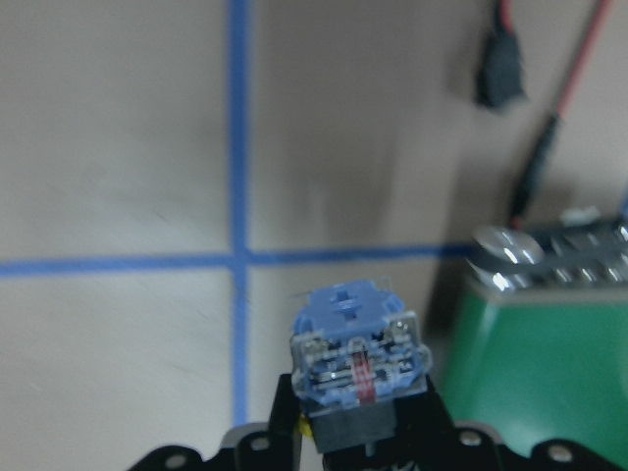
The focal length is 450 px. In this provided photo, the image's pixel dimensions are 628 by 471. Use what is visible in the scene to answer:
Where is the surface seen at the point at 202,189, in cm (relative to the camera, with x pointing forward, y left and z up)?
(23.4, 5.9, 2.4)

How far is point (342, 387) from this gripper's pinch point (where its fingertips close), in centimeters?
3.6

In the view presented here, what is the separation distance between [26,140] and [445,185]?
0.212 meters

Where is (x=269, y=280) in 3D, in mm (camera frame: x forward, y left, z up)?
(265, 28, -25)

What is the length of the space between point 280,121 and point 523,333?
15.7cm

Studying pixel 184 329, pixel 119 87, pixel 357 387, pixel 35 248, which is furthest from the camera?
pixel 184 329

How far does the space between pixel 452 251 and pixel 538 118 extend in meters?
0.088

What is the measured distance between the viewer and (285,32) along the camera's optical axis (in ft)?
0.679

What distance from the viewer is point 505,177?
260 mm

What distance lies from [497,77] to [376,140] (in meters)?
0.065

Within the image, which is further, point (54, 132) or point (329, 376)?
point (54, 132)

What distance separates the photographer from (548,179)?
0.266 meters

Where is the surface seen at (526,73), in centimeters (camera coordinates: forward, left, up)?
(23.5, -10.8, 8.5)

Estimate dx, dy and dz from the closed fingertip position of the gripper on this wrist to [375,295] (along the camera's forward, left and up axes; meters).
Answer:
(-0.011, -0.007, 0.038)

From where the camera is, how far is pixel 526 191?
261 millimetres

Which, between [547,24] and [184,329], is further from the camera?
[184,329]

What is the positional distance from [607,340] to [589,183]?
9.5cm

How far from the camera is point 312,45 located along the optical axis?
0.211 m

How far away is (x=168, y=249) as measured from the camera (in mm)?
245

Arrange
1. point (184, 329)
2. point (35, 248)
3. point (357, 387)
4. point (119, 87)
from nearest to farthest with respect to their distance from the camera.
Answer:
1. point (357, 387)
2. point (119, 87)
3. point (35, 248)
4. point (184, 329)

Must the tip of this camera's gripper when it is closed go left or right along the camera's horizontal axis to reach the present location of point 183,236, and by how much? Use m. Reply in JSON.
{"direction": "left", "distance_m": 0.083}

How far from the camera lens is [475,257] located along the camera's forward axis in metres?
0.208

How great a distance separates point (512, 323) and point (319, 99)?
0.465 ft

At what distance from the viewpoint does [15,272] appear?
23.6 cm

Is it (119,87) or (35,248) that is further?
(35,248)

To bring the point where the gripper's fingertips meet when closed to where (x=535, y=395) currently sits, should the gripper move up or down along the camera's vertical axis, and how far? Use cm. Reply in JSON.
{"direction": "down", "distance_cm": 2.7}

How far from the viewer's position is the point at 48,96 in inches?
7.95
